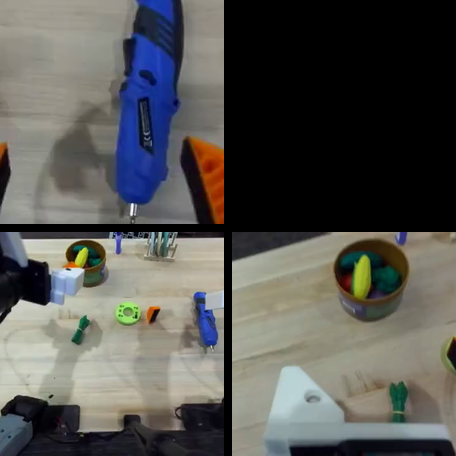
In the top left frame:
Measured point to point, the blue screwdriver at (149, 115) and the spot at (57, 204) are 5.2 inches apart.
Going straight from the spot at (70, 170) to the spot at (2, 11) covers 6.9 inches.
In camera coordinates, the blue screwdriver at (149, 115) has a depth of 13.4 inches.
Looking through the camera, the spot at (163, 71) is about 13.6 inches away.
